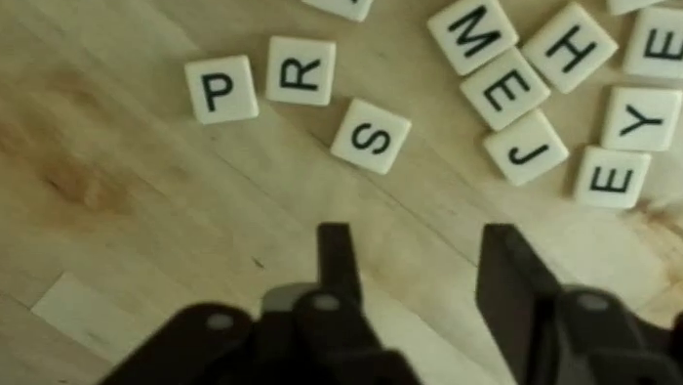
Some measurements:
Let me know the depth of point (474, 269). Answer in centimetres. about 24.1 centimetres
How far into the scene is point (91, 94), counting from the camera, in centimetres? about 21.2 centimetres
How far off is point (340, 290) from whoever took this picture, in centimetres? about 13.3 centimetres
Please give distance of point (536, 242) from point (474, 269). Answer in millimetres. about 21 millimetres
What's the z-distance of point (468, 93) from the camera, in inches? about 8.2 inches
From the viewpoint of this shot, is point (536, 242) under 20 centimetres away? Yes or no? no
